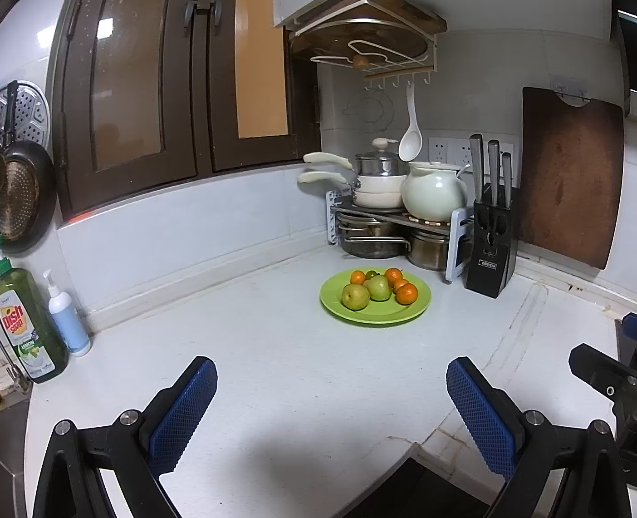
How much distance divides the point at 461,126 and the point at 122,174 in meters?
0.850

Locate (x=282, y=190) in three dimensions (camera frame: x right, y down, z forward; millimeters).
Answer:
(-97, -182, 727)

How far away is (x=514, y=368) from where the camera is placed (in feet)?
1.046

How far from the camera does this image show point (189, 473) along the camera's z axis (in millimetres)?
216

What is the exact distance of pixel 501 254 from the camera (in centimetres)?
48.0

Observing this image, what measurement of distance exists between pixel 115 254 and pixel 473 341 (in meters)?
0.723

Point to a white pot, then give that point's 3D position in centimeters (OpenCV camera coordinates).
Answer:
(433, 194), at (24.0, -14.1, 54.5)

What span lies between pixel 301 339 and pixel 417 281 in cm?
27.9

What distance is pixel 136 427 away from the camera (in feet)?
0.194

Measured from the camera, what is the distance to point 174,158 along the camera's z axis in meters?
0.582

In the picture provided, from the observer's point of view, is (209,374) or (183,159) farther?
(183,159)

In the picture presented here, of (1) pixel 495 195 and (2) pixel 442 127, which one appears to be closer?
(1) pixel 495 195

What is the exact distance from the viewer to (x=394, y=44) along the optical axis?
0.448 metres

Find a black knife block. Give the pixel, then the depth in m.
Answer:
(492, 253), 0.495 m

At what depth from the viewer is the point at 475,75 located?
51.8 centimetres

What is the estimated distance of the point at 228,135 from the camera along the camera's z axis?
0.652 meters

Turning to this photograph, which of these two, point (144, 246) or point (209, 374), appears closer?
point (209, 374)

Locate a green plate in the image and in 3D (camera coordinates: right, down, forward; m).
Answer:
(371, 317), at (0.092, 0.101, 0.470)

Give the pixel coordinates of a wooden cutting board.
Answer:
(569, 175)

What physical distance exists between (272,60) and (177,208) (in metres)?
0.515

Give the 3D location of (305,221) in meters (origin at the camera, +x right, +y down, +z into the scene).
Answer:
(-0.038, -0.109, 0.803)
